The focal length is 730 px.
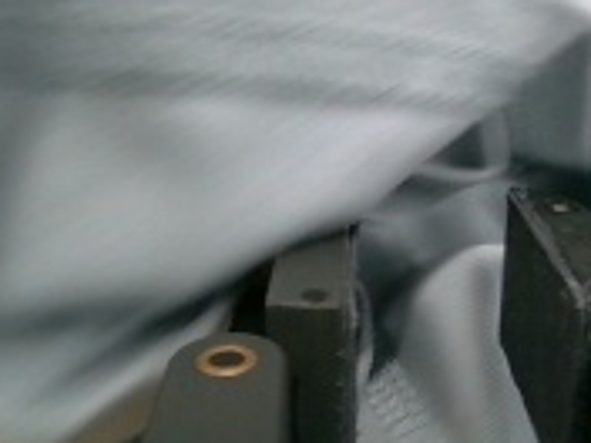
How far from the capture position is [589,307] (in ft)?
0.233

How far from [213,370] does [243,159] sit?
1.12 inches

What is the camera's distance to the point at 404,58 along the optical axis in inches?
3.53

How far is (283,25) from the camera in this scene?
8.7 cm

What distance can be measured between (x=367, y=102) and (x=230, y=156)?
1.8 centimetres

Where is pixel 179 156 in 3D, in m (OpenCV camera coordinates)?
(-0.013, -0.008, 0.088)

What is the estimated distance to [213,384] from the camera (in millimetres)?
68

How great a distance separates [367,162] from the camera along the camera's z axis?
0.091 meters

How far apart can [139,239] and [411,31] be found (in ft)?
0.135

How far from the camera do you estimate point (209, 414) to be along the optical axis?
0.064 meters

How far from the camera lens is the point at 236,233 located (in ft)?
0.287

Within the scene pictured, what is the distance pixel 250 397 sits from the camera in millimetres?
66

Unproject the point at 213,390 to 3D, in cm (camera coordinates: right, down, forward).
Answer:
(-0.7, 1.6, 6.7)

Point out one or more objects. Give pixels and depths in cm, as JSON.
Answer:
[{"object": "garment", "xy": [152, 88], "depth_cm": 8.6}]

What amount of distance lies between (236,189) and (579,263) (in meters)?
0.040
